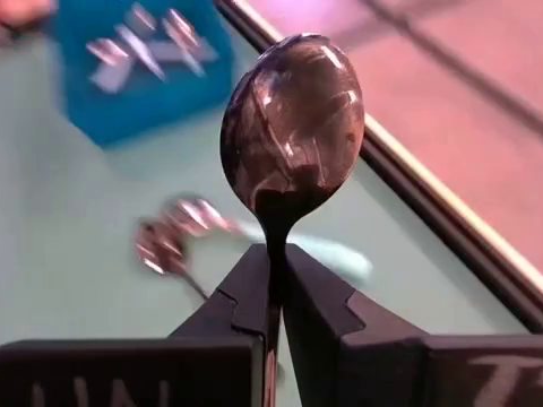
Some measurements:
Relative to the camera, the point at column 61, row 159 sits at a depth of 39.3 centimeters.
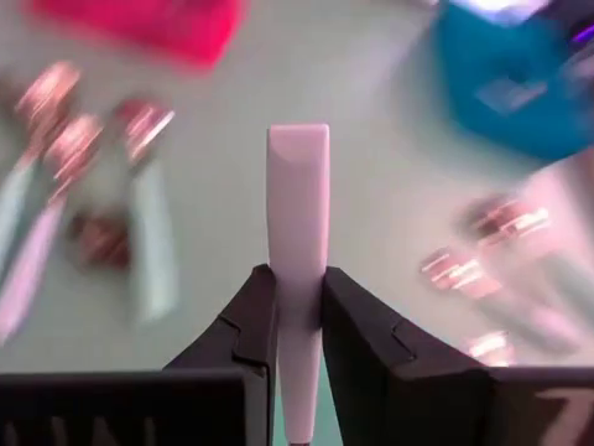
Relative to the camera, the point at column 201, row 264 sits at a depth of 27.6 centimeters.
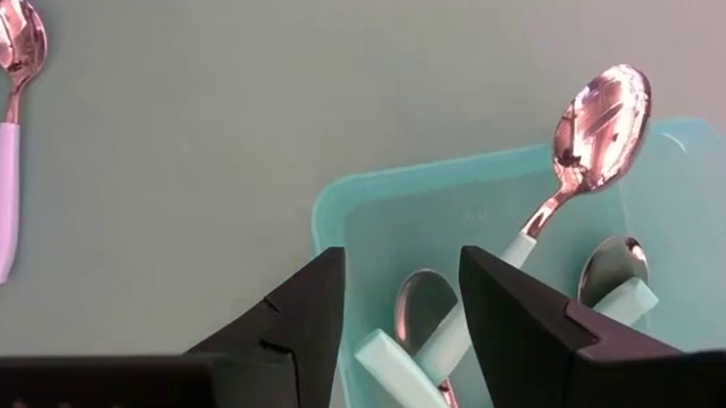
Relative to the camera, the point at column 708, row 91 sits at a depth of 24.5 centimeters.
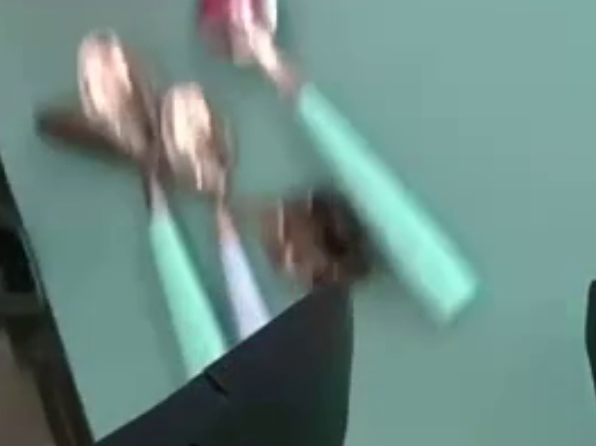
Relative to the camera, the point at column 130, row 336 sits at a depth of 32.9 centimeters.
